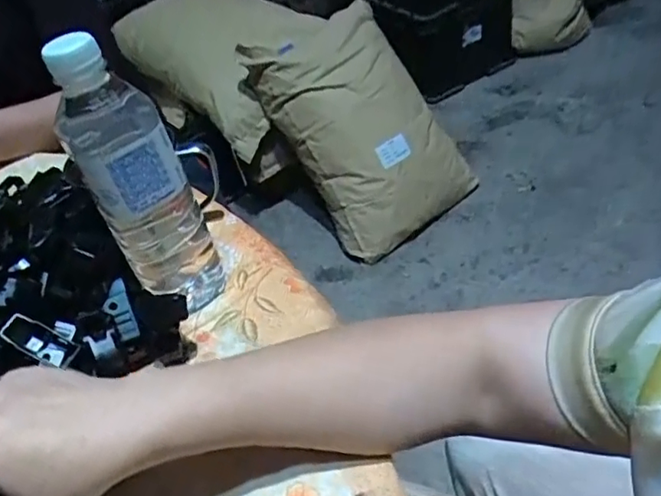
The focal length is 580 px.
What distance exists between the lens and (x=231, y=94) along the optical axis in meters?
1.622

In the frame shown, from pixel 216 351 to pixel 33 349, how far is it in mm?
127

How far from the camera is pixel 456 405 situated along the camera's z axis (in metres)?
0.331

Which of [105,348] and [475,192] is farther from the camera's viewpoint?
[475,192]

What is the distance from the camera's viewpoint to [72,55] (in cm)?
33.6

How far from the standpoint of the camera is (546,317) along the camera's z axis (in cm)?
33.8

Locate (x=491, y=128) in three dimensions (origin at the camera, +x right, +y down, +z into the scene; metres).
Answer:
(0.576, -0.428, 2.073)

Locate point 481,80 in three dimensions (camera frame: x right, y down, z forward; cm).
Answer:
(59.1, -65.5, 226.8)

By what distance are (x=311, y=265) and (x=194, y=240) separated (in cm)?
119.0

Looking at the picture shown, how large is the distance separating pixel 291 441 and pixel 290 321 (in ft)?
0.402

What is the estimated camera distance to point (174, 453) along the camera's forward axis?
295 mm

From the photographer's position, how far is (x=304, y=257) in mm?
1683

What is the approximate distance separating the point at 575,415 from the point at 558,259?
1.237 metres

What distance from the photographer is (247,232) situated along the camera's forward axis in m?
0.518

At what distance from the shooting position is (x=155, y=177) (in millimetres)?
383

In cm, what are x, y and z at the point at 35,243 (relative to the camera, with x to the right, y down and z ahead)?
(-24.1, -0.4, 47.0)

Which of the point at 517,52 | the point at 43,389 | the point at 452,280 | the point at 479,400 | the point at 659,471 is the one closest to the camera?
the point at 659,471

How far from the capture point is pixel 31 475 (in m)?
0.272

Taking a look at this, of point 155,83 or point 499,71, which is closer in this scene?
point 155,83

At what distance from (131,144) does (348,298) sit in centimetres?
121.0

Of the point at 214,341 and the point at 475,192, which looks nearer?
the point at 214,341

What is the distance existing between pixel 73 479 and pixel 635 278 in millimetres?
1428

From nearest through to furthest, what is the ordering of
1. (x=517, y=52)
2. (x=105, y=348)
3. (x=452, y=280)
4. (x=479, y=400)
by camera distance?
(x=479, y=400) < (x=105, y=348) < (x=452, y=280) < (x=517, y=52)
